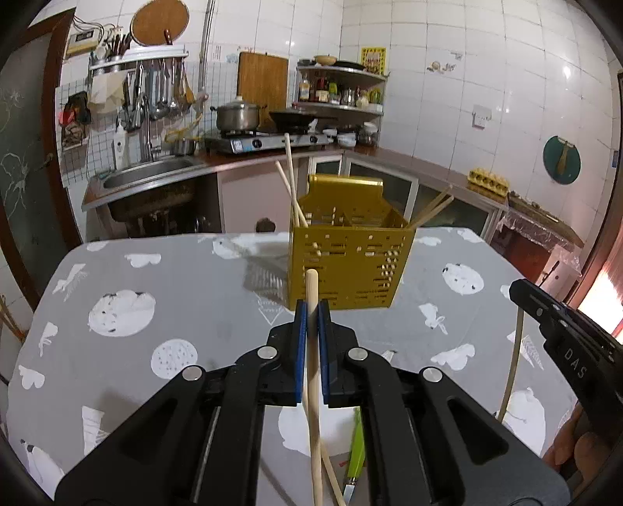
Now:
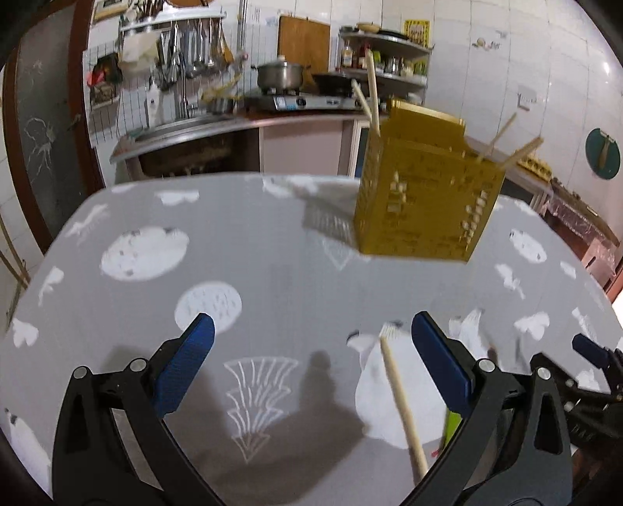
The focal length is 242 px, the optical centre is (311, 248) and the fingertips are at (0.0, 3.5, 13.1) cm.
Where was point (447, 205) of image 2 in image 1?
[357, 267]
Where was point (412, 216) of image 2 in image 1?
[327, 280]
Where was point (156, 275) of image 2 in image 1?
[133, 332]
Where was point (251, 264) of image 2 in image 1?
[203, 323]
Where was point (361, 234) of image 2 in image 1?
[288, 293]
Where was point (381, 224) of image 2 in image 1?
[301, 288]
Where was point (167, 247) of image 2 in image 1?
[139, 308]
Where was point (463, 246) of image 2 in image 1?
[382, 295]
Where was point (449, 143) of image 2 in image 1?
[367, 205]
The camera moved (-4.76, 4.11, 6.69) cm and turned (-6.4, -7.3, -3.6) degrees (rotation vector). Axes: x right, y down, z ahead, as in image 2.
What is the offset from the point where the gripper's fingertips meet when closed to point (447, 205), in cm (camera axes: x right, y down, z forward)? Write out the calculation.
Same point in image 1: (357, 267)
Lens distortion: too large to triangulate
Depth ≈ 22.1 cm
Right of the camera ≈ 14.2 cm
Down from the camera ≈ -4.5 cm
From the fingertips = (right, down, depth) − fingertips = (14.2, -4.5, 22.1) − (0.0, 3.5, 13.1) = (14.2, -8.0, 9.0) cm
Would the fingertips close on that exact spot? no
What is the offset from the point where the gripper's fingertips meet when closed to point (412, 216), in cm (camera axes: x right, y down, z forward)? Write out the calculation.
Same point in image 1: (327, 280)
Lens distortion: too large to triangulate
Depth ≈ 23.2 cm
Right of the camera ≈ 10.4 cm
Down from the camera ≈ -3.3 cm
From the fingertips = (right, down, depth) − fingertips = (10.4, -3.3, 23.2) − (0.0, 3.5, 13.1) = (10.4, -6.8, 10.1) cm
Would the fingertips close on that exact spot? no
